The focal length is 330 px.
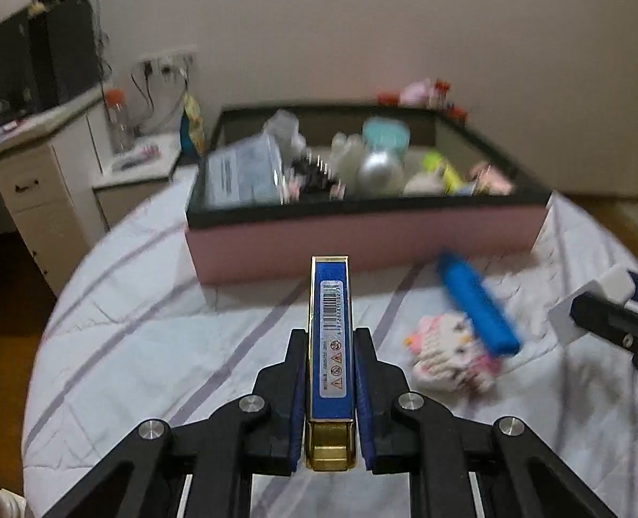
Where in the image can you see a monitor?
(1, 67)

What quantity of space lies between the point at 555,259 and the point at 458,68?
1335 mm

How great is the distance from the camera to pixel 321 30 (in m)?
1.038

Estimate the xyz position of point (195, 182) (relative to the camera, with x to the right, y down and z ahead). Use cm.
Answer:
(-8.5, -5.2, 21.2)

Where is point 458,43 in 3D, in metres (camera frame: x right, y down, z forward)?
(0.597, -0.930, 1.112)

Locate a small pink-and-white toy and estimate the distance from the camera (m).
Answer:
[447,348], 0.156 m

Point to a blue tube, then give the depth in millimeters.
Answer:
(476,303), 174 millimeters

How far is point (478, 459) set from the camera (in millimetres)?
62

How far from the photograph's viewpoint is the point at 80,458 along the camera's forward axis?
0.113 m

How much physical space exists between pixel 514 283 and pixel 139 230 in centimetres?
31.0

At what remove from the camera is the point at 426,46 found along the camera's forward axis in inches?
44.02

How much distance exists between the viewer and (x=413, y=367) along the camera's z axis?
0.161 metres

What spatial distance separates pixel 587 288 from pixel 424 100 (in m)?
1.209

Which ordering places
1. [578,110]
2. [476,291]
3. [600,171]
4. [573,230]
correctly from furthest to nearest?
[600,171] > [578,110] > [573,230] > [476,291]

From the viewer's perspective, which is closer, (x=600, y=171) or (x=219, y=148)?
(x=219, y=148)

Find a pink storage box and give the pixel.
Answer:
[365, 243]

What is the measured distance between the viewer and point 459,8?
1.002m

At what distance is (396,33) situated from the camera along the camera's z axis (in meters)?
1.075

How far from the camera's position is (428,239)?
22.2 centimetres

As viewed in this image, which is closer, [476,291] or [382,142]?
[476,291]

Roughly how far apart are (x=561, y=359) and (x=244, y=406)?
0.200 m
